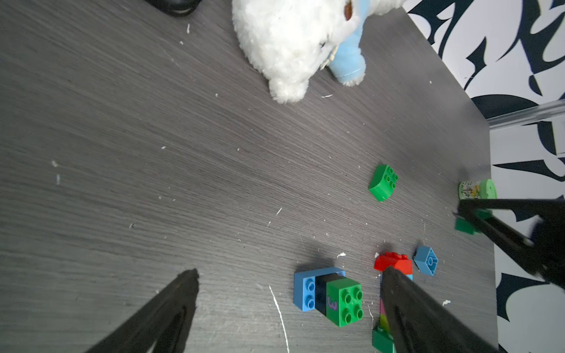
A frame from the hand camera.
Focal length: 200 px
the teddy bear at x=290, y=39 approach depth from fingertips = 14.4cm
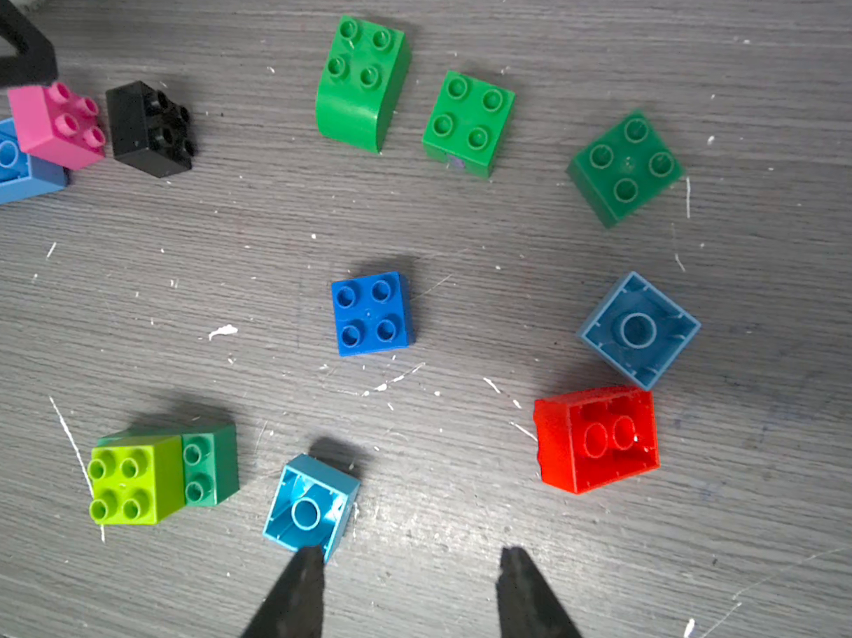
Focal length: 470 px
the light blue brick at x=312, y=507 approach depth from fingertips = 8.9cm
